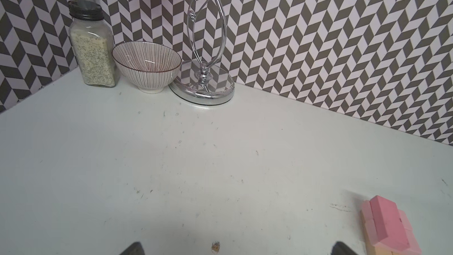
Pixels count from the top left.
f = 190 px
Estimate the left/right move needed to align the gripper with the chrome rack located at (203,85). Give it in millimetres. left 56 mm
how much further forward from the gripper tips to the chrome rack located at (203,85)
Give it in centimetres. 34.5 cm
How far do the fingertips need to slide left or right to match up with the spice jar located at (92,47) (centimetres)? left 22.6 cm
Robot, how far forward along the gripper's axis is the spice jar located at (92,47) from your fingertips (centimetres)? 28.1 cm
